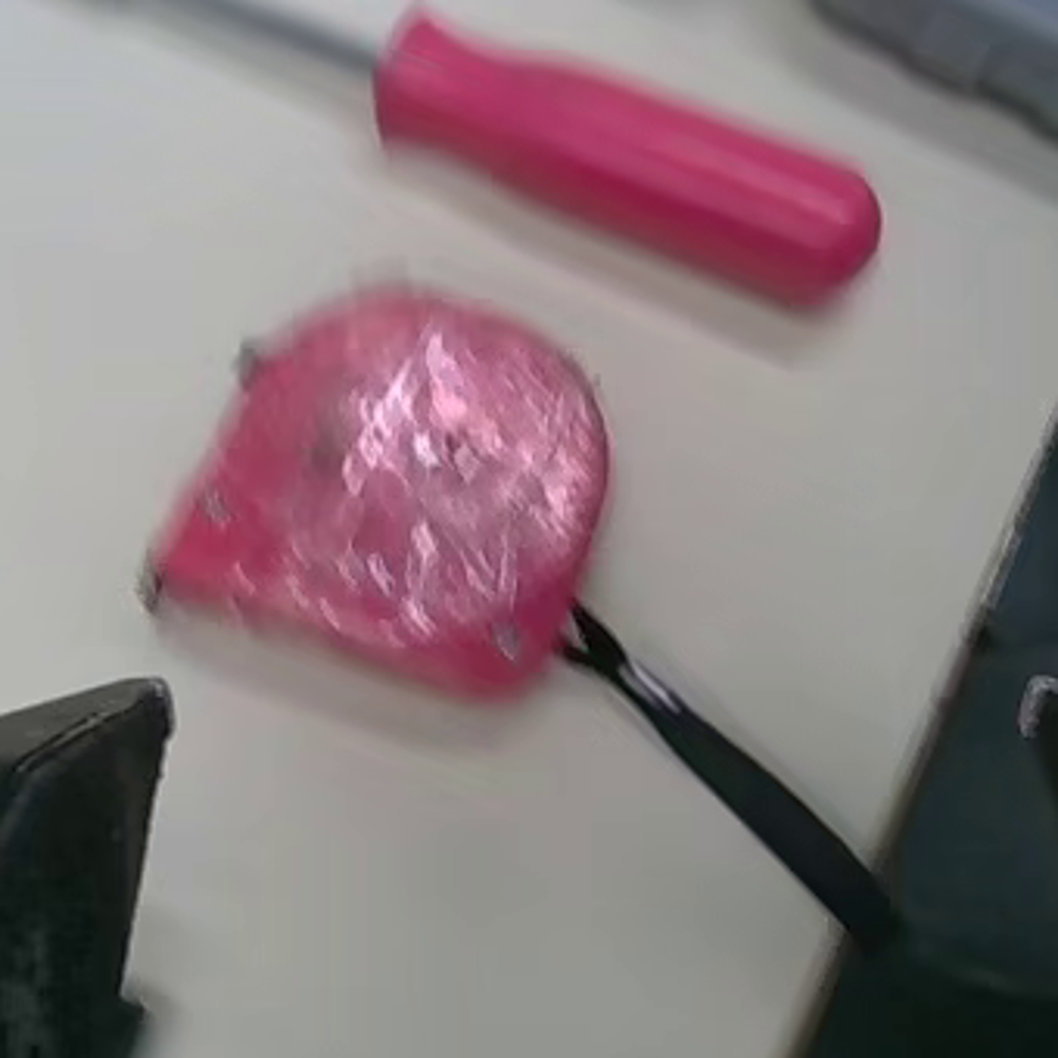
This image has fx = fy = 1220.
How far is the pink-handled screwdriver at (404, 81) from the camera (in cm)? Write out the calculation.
Actual size ≈ 2.1 cm
Edge pixels: (383, 135), (431, 16)
Size in pixels = √((431 − 383)² + (135 − 16)²) = 128 px
Distance = focal length × actual size ÷ size in pixels = 1220 × 2.1 ÷ 128 = 20.0 cm
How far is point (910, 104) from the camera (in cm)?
23.0
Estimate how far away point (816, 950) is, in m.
0.183
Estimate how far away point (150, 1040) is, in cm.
17.0
